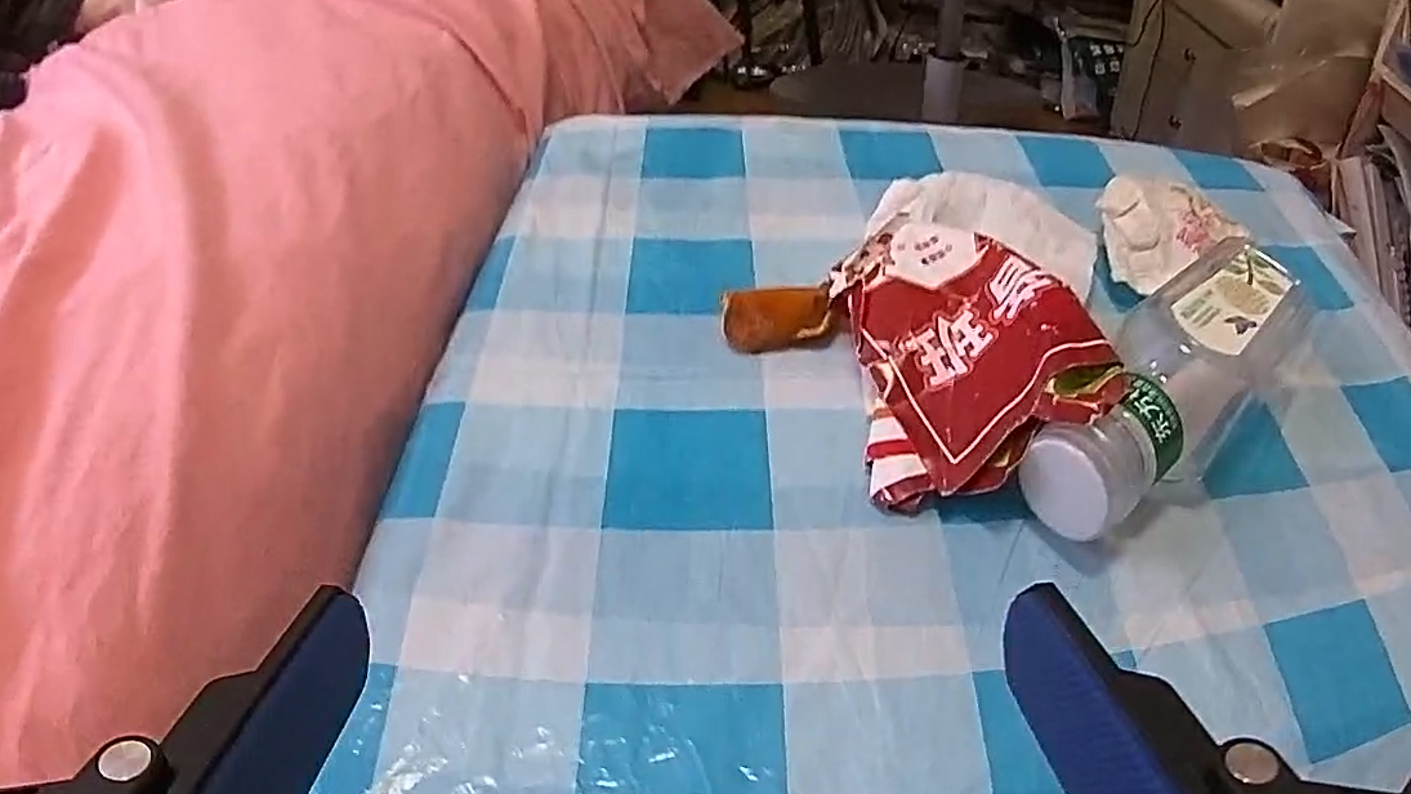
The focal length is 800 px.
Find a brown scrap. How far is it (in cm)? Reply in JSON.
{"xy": [775, 317], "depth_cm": 30.8}
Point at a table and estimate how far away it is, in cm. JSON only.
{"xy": [688, 772], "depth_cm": 19.1}
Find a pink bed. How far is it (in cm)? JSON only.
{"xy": [83, 334], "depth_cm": 25.7}
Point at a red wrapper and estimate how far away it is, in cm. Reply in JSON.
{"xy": [965, 360], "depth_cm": 26.5}
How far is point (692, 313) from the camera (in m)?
0.33
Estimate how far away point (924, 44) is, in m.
1.41
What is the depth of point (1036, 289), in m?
0.26
